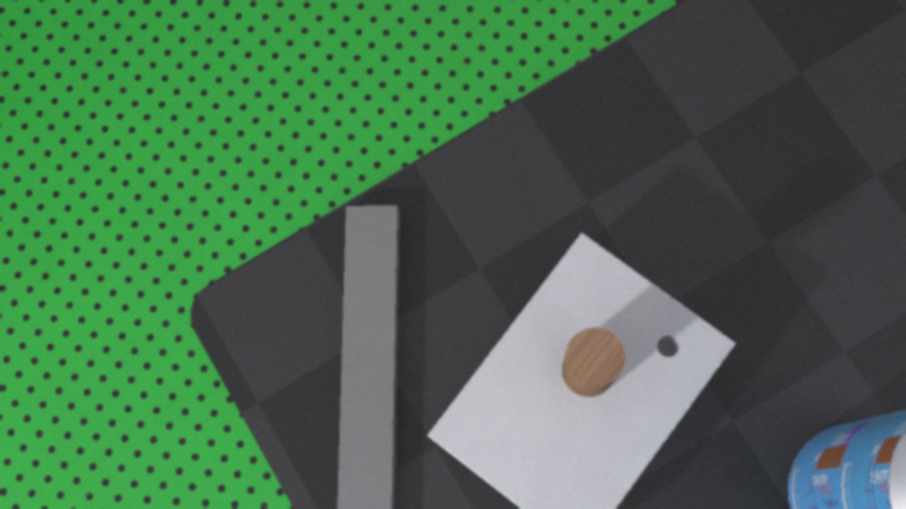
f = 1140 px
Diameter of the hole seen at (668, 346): 0.008 m
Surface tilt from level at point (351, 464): 0 deg
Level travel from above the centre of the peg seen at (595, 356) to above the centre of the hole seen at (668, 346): 0.031 m
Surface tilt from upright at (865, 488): 0 deg
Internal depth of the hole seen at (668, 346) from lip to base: 0.012 m
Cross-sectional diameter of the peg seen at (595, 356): 0.020 m
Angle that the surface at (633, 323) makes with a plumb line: 90 deg
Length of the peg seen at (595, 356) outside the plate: 0.043 m
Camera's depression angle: 77 deg
